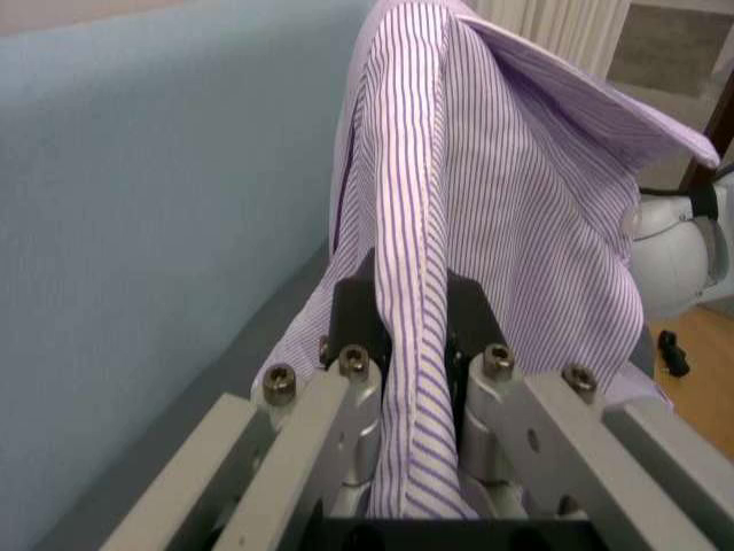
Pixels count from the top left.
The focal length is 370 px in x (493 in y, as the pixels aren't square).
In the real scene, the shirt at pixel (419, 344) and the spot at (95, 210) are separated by 0.464 meters, point to point.
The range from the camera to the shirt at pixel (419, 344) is 0.101 meters.
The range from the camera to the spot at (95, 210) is 0.425 meters.
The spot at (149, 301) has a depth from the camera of 0.517 meters.
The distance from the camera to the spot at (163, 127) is 0.469 meters.
